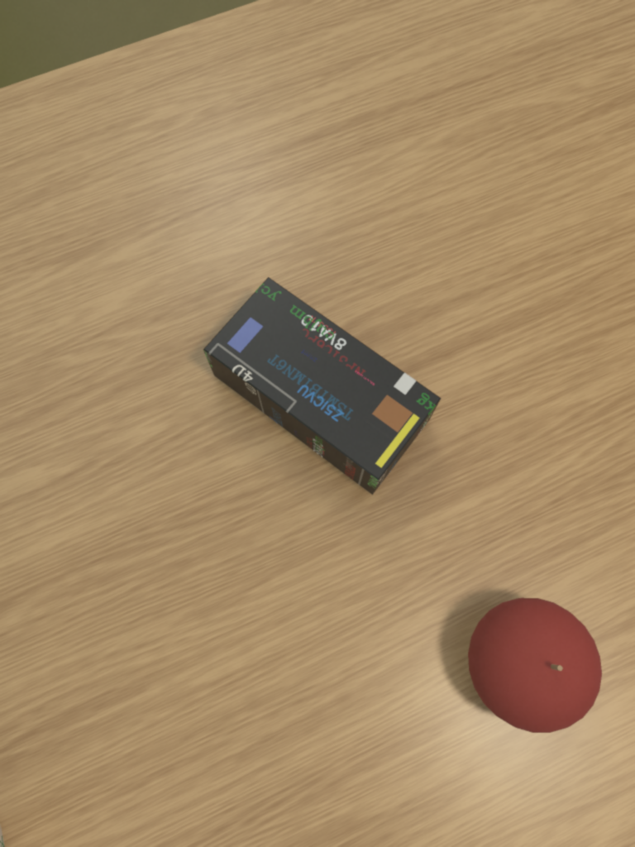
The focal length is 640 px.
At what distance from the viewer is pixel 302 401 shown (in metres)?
0.392

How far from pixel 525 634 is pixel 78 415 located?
0.313 metres

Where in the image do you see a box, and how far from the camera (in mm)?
(321, 384), 396 mm

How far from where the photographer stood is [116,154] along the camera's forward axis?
50.3 centimetres

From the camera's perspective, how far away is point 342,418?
38.9 cm

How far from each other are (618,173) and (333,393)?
0.986 feet

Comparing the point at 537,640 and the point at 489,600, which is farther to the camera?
the point at 489,600

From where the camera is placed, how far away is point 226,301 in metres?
0.465

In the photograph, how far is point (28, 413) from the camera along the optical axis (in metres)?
0.440

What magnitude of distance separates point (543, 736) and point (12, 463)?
0.376 metres

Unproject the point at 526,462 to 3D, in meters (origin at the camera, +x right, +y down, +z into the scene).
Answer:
(0.139, 0.026, 0.429)

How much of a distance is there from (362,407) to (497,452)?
4.15 inches

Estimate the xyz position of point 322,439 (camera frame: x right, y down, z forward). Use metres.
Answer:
(0.003, 0.010, 0.387)

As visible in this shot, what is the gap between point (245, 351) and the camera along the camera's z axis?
402 mm

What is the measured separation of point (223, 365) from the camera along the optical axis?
1.315ft

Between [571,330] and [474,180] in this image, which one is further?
[474,180]

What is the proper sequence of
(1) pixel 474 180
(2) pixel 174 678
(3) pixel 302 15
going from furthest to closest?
(3) pixel 302 15 → (1) pixel 474 180 → (2) pixel 174 678

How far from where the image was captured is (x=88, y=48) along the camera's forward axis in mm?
1622
